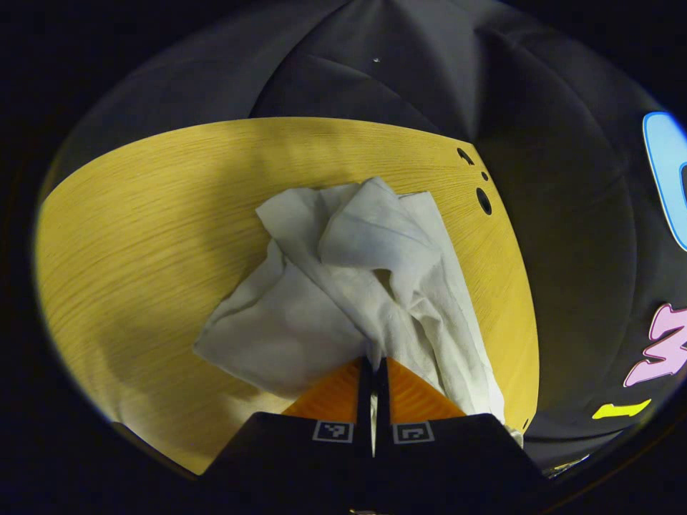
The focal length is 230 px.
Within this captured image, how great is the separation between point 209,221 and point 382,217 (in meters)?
0.107

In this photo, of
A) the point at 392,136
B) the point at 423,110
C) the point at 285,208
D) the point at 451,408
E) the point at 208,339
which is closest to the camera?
the point at 451,408

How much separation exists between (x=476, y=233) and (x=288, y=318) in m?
0.273

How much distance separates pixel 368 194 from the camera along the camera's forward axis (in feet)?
0.496

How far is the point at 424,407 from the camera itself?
7.4 centimetres

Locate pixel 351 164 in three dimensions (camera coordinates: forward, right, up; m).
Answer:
(0.176, 0.005, 0.087)

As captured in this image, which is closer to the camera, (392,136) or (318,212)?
(318,212)

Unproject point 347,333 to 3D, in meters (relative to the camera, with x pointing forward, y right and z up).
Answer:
(0.132, 0.001, -0.053)

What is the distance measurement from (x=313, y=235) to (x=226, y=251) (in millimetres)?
53

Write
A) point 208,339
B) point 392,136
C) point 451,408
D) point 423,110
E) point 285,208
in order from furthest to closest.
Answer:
point 423,110 > point 392,136 > point 285,208 > point 208,339 > point 451,408

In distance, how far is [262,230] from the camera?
0.130 metres

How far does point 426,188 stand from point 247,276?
0.206 meters

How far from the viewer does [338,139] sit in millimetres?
174

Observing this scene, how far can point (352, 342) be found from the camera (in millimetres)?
132

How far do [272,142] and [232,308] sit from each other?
0.125 m

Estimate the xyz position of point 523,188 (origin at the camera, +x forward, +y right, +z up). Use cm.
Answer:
(33.7, 35.7, 16.5)

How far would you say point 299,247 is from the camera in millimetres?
134

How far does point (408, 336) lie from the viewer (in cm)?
15.4

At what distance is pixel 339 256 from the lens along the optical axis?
0.446ft

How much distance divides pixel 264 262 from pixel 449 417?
125 millimetres

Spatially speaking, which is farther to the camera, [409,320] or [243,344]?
[409,320]

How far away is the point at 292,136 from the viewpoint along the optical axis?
149 mm

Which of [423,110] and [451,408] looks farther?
[423,110]
